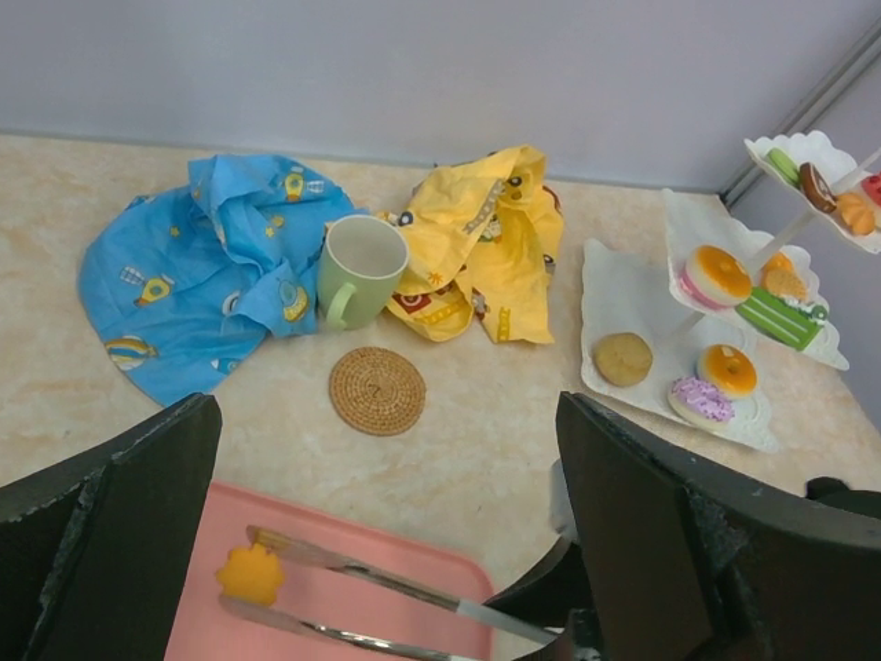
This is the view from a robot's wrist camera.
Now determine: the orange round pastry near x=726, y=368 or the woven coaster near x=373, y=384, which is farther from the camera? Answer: The orange round pastry.
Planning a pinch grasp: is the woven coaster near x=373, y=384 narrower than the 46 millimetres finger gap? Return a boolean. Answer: False
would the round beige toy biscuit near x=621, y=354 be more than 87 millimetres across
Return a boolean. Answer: False
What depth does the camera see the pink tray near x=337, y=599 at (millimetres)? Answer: 474 millimetres.
